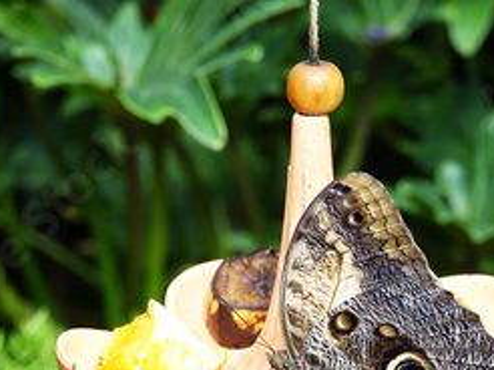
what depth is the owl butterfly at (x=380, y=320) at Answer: 86.4 cm
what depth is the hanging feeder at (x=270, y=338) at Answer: 93.4 cm
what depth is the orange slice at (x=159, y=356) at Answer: 89.1 cm
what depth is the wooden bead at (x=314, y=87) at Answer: 83.8 cm
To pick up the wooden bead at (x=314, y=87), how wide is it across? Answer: 2.6 cm
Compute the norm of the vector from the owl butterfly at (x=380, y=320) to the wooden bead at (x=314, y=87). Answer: 11.4 cm
